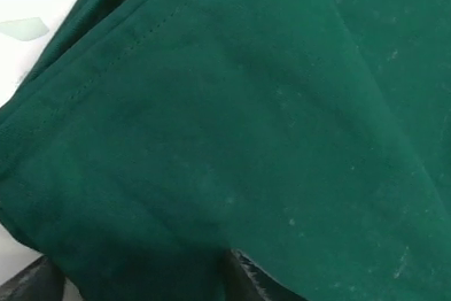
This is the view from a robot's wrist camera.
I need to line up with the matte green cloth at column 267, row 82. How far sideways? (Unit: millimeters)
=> 41 mm to the right or so.
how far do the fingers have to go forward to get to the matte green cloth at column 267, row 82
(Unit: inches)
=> Roughly 1.7 in ahead of the tips.
